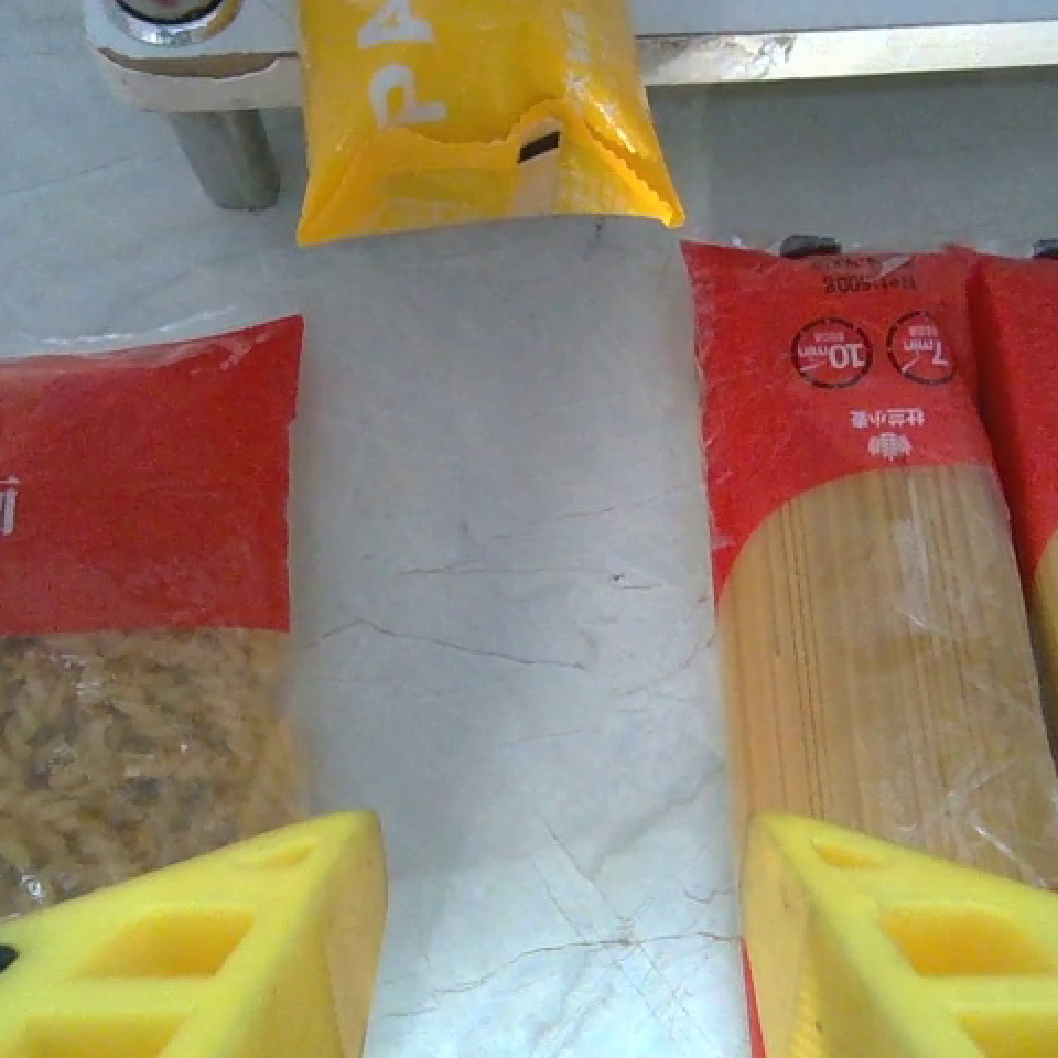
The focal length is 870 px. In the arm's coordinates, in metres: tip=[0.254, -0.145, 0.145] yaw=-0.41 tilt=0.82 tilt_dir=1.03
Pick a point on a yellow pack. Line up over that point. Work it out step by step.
Yellow pack: at (461, 111)
Going straight down, the gripper lands at: (493, 859)
Gap right in the image: about -0.015 m
Gap up in the image: about 0.134 m
Image right, in the arm's axes = (cos(yaw), sin(yaw)) = (cos(-0.41), sin(-0.41)) = (0.917, -0.399)
Image up, in the arm's axes = (-sin(yaw), cos(yaw)) = (0.399, 0.917)
Move = gap right * image right + gap up * image up = -0.015 * (0.917, -0.399) + 0.134 * (0.399, 0.917) = (0.040, 0.129) m
Target = tip + move = (0.254, -0.145) + (0.040, 0.129) = (0.294, -0.016) m
Length of the move = sqrt(0.040^2 + 0.129^2) = 0.135 m
Already lined up (within 0.02 m)? 0.135 >= 0.02, so no
